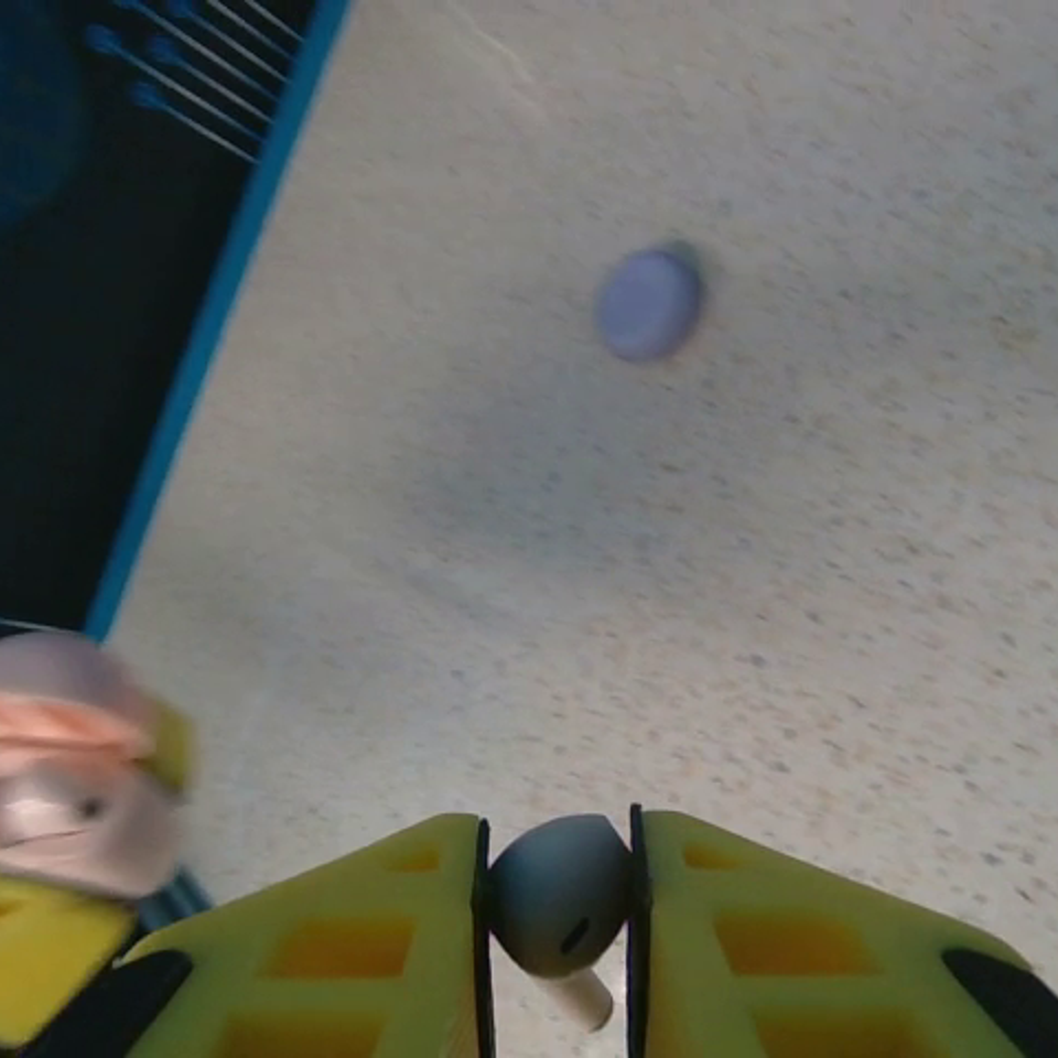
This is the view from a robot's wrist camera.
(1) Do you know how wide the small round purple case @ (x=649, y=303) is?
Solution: Approx. 5.1 centimetres
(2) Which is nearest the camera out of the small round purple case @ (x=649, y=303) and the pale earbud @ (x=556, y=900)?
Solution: The pale earbud
